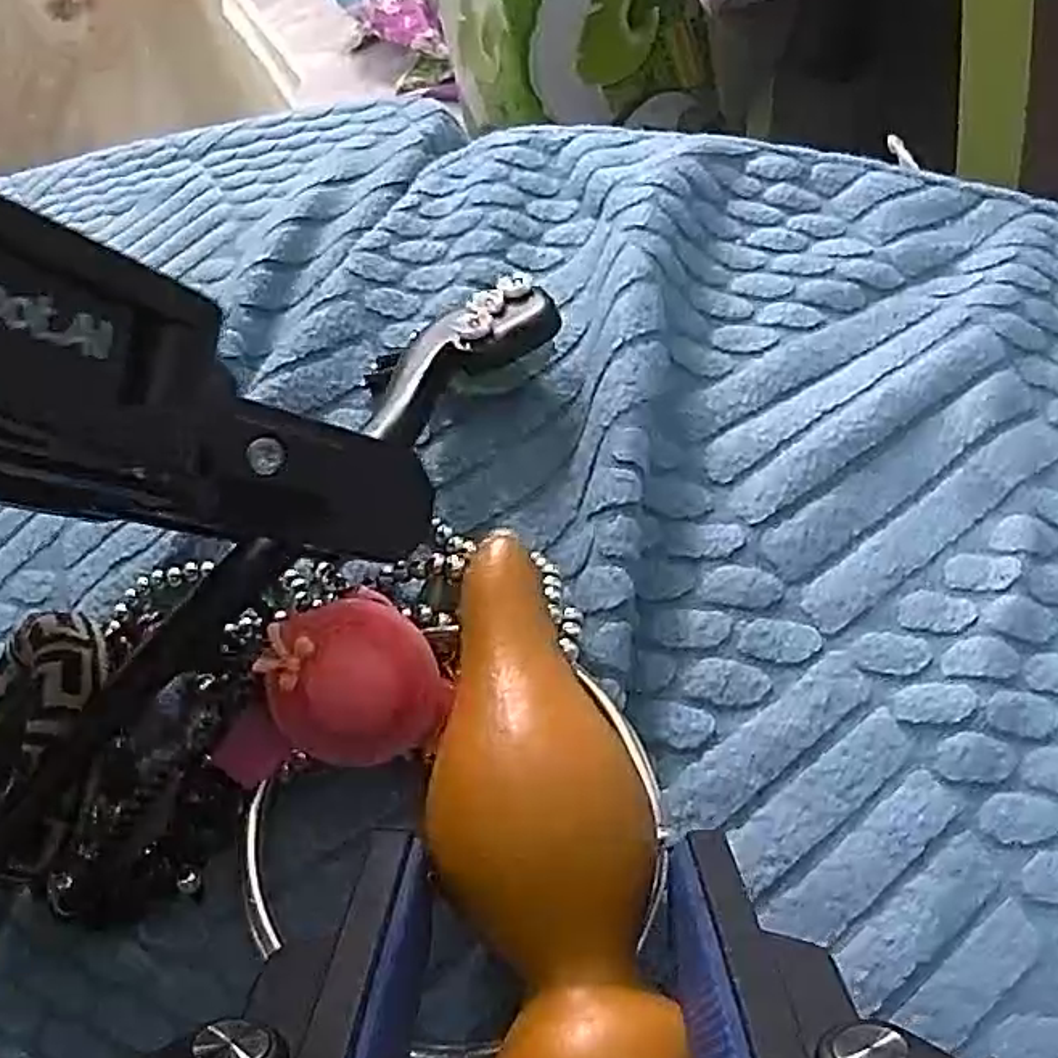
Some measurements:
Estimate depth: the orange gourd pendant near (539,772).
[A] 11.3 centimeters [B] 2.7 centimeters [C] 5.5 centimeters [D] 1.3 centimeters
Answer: A
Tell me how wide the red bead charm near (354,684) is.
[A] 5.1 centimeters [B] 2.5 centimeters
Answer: B
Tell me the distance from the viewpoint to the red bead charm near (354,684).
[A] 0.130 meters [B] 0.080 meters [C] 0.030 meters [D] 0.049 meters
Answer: A
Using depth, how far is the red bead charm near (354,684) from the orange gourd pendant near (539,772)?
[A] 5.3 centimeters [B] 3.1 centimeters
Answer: B
